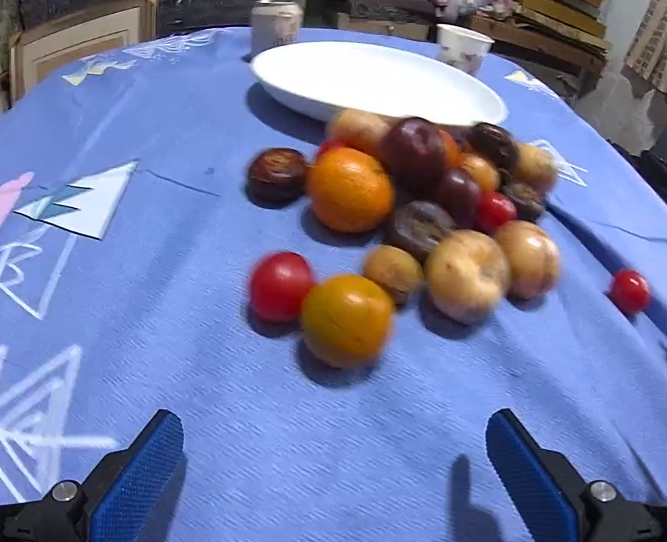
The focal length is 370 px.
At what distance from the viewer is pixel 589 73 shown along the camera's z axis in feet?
4.195

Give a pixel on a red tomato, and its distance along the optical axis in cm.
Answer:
(281, 285), 15.0 cm

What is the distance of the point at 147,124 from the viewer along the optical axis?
0.293 metres

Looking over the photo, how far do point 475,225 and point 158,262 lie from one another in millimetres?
193

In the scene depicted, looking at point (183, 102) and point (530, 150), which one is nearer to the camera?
point (530, 150)

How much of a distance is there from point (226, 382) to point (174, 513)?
0.191 feet

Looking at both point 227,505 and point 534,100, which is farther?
point 534,100

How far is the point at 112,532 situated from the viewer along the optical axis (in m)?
0.055

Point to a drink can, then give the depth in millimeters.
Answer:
(275, 27), 389 millimeters

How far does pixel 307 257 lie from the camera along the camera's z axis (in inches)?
7.64

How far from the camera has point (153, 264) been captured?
0.182 m

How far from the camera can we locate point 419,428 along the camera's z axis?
0.443ft

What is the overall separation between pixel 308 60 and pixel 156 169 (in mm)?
245

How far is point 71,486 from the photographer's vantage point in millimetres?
58

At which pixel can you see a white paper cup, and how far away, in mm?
[462, 47], 391 mm

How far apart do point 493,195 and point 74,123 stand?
405mm

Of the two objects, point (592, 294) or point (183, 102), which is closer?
point (592, 294)

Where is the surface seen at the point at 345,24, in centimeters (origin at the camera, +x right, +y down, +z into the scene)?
(4.4, -94.1, 117.6)

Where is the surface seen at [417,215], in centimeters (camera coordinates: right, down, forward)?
(4.5, -3.0, 19.5)

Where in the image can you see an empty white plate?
(375, 78)

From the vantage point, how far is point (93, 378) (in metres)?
0.134
